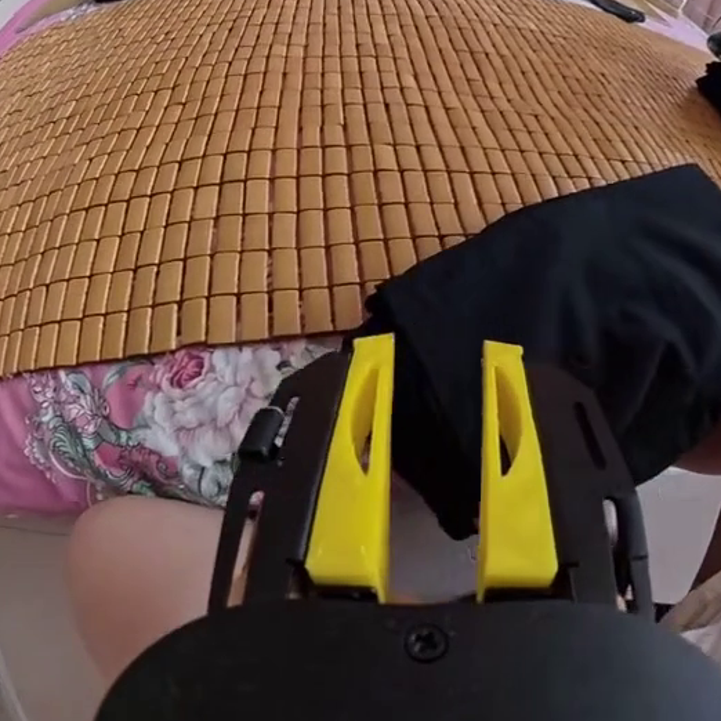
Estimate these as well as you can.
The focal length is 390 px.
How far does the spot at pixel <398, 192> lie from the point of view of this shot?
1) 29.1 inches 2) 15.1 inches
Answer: 2
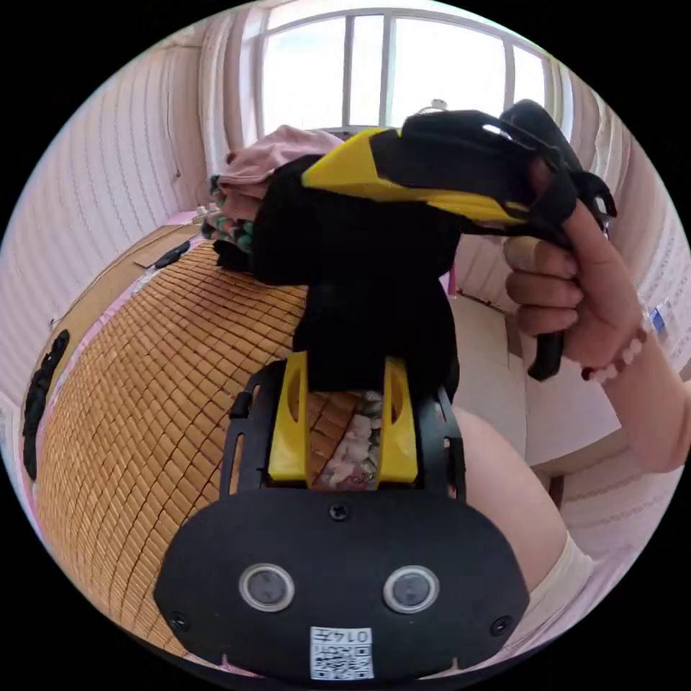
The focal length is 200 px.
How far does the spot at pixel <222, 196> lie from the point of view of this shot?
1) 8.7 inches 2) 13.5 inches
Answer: 2
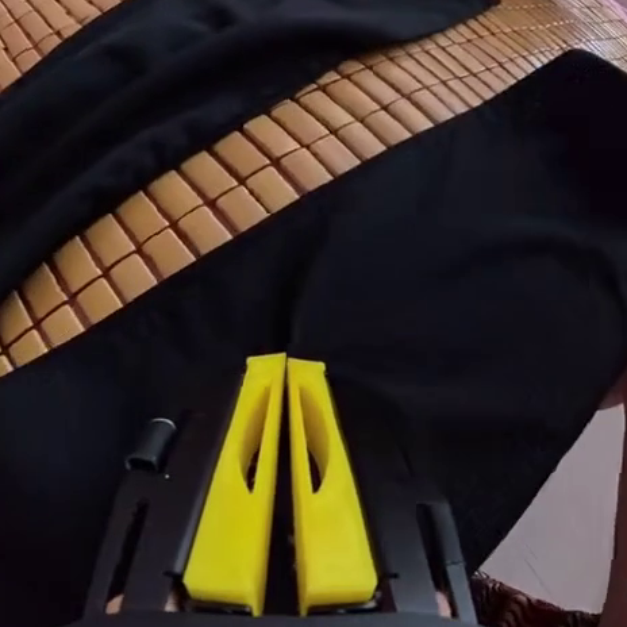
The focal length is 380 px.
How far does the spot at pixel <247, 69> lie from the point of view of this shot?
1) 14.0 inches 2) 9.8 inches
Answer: 2
